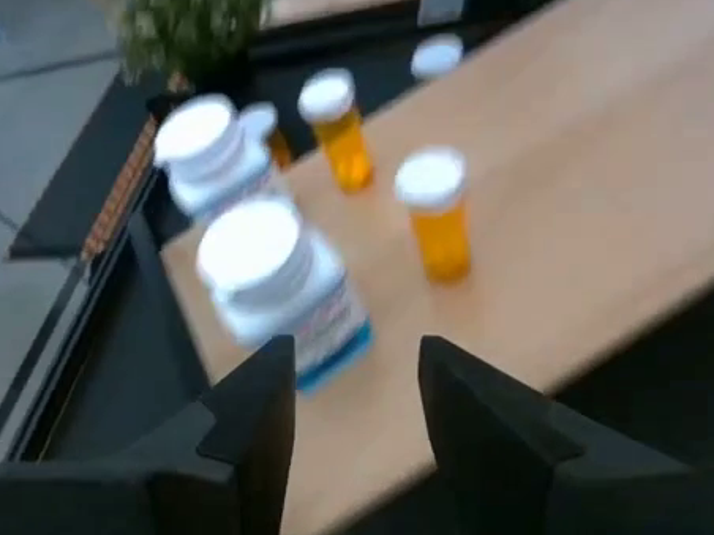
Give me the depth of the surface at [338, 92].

25.1 cm

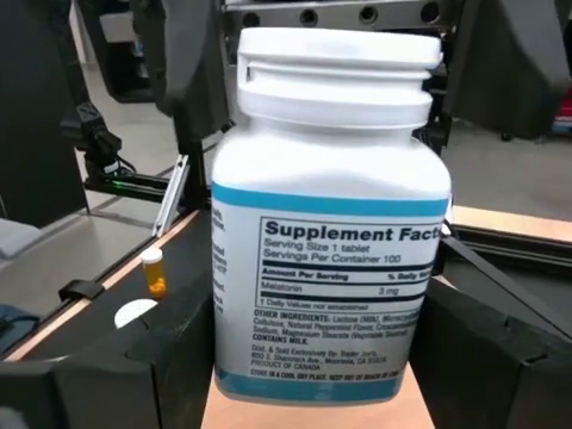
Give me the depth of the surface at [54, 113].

222.2 cm

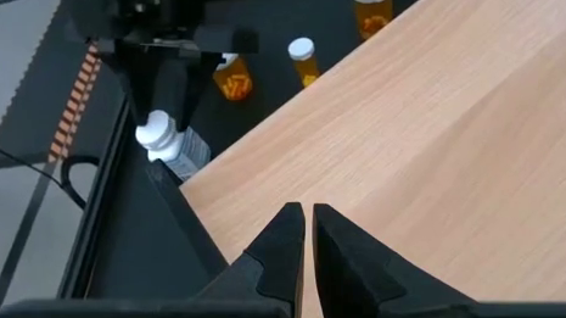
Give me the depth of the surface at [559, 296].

17.3 cm

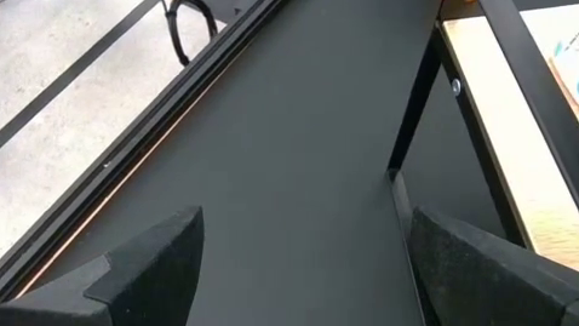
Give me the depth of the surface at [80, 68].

148.4 cm

